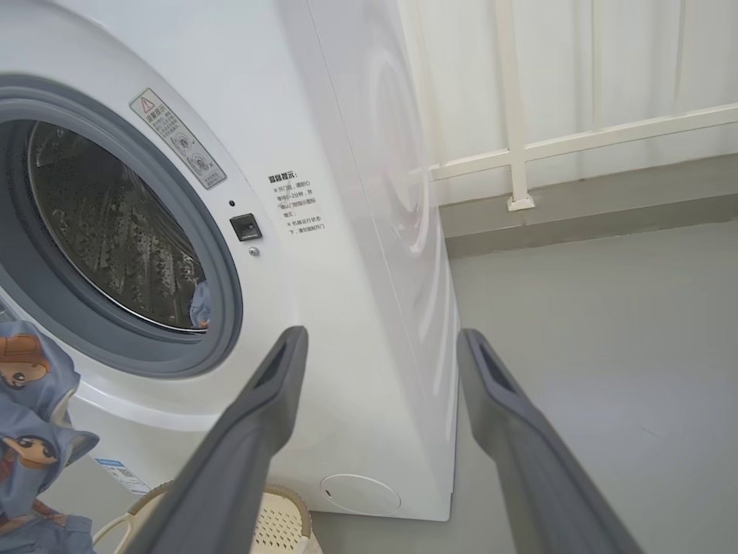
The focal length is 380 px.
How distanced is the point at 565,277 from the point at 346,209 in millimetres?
749

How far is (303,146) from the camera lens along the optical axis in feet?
0.798

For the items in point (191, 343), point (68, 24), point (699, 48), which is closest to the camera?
point (68, 24)

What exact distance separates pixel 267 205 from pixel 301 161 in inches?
1.71

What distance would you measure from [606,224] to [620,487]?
0.671 m

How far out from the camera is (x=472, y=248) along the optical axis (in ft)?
3.352

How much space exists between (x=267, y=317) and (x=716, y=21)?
3.623 ft

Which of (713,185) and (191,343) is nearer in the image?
(191,343)

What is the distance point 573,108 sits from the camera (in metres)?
0.908

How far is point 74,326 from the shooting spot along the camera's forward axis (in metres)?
0.448

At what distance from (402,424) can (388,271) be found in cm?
15.1

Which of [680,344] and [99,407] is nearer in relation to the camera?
[99,407]

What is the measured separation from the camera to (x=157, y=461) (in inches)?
21.09

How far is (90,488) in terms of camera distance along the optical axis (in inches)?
28.10

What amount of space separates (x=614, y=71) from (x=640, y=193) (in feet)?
0.986

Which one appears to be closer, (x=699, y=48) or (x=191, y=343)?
(x=191, y=343)

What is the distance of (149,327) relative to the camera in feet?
1.633

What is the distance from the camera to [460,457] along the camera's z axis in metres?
0.551

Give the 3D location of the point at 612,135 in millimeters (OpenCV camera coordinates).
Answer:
(576, -334, 873)

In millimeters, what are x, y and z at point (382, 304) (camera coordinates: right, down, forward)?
(11, 23, 312)

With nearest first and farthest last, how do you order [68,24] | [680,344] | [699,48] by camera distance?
1. [68,24]
2. [680,344]
3. [699,48]

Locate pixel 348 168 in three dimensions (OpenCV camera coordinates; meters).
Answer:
(-0.015, -0.079, 0.276)

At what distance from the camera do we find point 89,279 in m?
0.490
